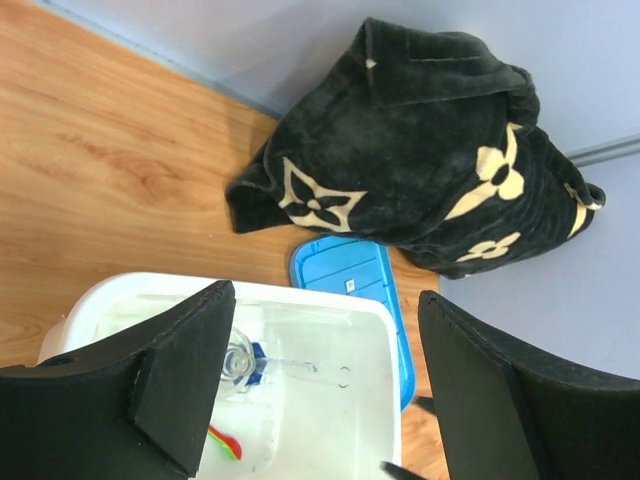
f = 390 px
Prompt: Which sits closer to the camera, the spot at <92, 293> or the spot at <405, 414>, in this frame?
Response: the spot at <92, 293>

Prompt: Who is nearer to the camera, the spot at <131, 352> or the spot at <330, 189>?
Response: the spot at <131, 352>

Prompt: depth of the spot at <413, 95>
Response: 39.9 cm

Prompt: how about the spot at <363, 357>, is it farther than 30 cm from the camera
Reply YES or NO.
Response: YES

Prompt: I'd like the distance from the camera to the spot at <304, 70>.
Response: 53.9 cm

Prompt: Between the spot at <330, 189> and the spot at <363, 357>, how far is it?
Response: 21.8 cm

